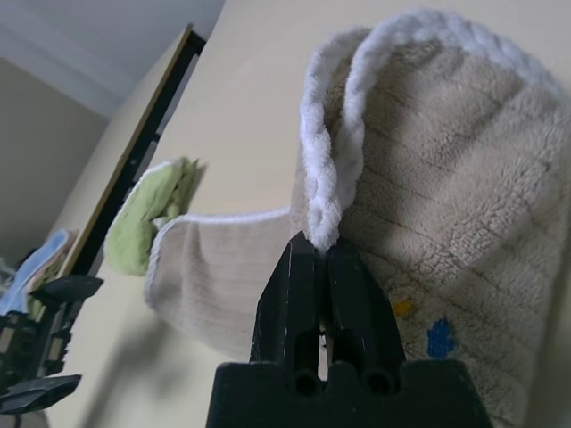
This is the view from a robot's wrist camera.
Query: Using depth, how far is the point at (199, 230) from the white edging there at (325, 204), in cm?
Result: ~28.6cm
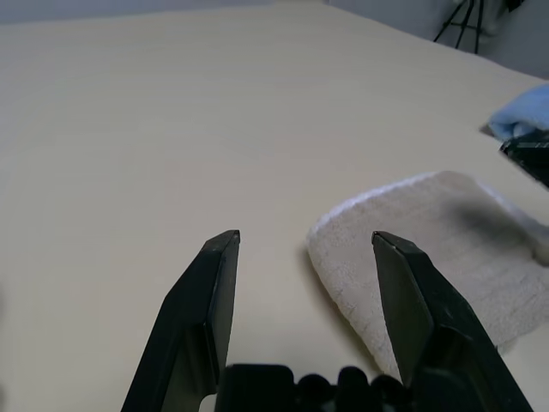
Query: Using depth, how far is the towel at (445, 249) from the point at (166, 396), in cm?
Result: ~24.1cm
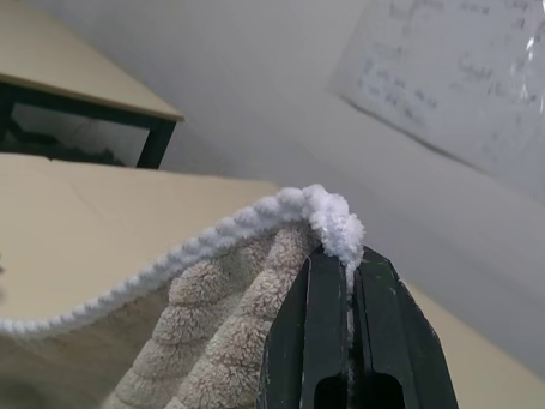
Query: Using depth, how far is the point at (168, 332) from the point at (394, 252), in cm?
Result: ~144.1cm
